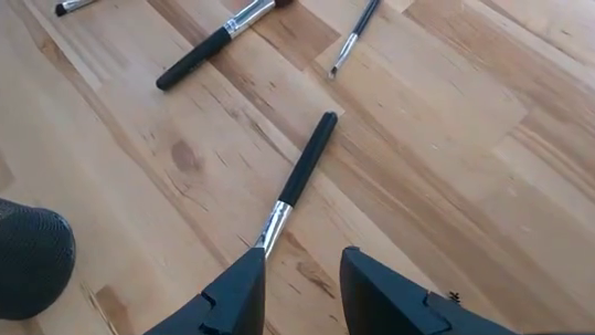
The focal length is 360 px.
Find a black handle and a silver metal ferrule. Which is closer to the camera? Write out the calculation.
Black handle: at (214, 43), depth ≈ 28.6 cm
Silver metal ferrule: at (275, 222), depth ≈ 23.4 cm
Depths: 23.4 < 28.6
Closer to the camera: silver metal ferrule
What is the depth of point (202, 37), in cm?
30.1
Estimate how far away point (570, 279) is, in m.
0.203
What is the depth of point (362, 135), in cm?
25.0
